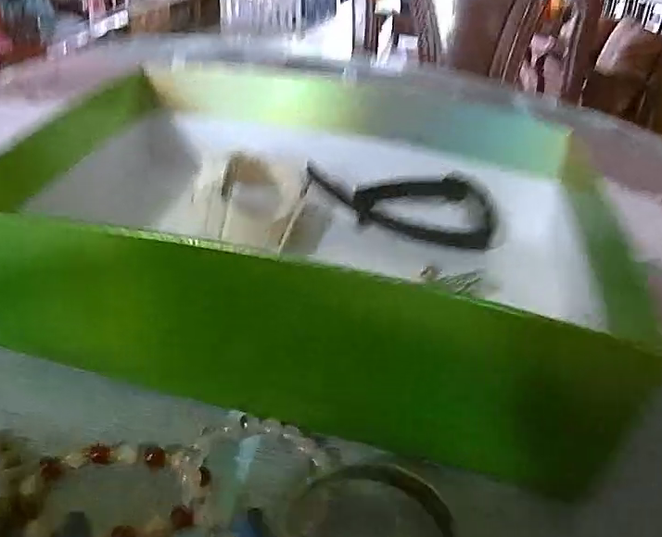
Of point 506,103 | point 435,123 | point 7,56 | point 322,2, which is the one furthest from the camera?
point 322,2

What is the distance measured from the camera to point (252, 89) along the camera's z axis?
1.136ft

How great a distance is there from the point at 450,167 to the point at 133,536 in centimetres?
26.9

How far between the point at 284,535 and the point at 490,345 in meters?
0.087

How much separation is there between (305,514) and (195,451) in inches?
1.80

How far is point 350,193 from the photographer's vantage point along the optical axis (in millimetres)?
329

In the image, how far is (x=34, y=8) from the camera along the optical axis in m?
2.510

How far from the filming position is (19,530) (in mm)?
150

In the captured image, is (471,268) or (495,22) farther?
(495,22)

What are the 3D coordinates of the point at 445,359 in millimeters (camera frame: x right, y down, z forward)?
(35, 26, 170)

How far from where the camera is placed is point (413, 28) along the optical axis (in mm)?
957

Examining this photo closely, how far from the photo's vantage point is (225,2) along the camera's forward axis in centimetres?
457.7

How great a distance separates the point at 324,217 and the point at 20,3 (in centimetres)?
296.9

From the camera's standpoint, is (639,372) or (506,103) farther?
(506,103)

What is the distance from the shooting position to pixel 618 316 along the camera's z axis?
0.659ft

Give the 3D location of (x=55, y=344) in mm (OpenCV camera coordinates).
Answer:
(-110, 29, 208)

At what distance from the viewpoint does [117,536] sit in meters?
0.153

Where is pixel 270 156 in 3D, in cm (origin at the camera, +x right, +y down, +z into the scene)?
(-3.5, -6.9, 34.8)

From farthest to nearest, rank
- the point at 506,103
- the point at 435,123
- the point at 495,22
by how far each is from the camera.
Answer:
the point at 495,22, the point at 506,103, the point at 435,123

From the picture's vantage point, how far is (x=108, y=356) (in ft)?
0.675

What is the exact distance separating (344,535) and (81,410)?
0.361ft

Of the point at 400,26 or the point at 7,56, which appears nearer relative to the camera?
the point at 400,26

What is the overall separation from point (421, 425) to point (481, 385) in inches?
1.12
